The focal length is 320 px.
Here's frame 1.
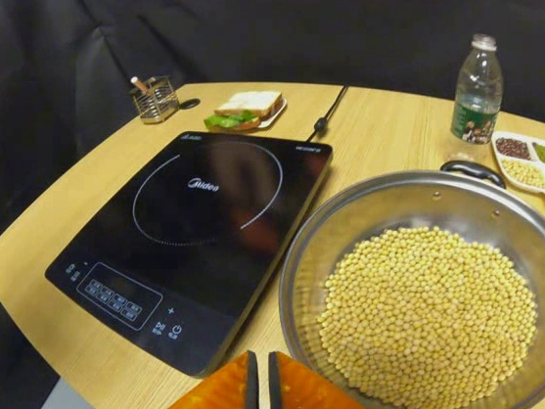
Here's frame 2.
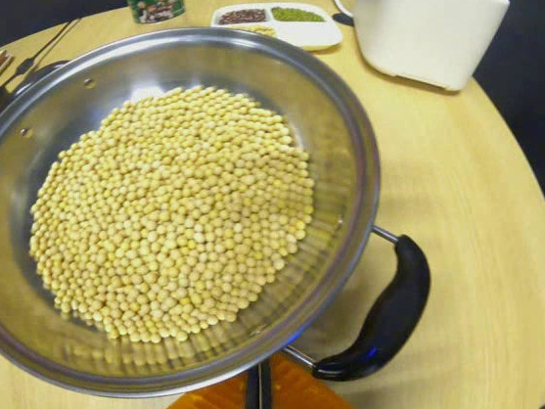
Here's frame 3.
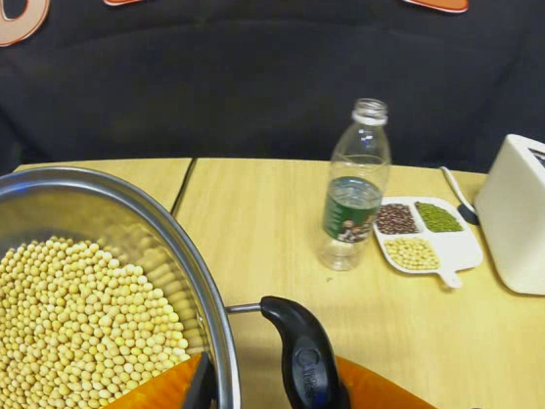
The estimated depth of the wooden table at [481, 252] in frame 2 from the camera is 21.0cm.
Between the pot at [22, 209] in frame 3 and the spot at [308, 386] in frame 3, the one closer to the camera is the spot at [308, 386] in frame 3.
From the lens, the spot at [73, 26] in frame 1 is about 65.1cm away.
